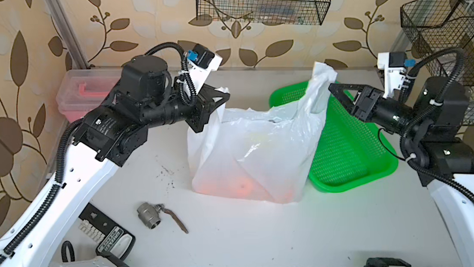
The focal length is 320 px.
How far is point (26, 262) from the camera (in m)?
0.38
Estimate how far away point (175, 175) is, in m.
0.95
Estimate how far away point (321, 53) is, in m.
1.21
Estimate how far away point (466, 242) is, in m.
0.44
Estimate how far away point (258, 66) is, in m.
1.27
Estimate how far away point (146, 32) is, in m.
1.15
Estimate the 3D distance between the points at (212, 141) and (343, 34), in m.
0.73
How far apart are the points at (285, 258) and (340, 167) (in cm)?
32.2
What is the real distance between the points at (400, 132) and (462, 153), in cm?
10.0
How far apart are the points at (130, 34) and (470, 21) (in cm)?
102.1
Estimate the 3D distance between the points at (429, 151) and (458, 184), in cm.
5.9
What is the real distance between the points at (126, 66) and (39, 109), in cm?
67.7
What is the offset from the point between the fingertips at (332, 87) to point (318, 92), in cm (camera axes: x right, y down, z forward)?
-2.6, 1.0, 1.0
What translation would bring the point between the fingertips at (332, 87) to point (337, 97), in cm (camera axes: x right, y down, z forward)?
-0.2, 2.2, -3.6
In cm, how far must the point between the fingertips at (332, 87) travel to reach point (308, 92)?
5.0
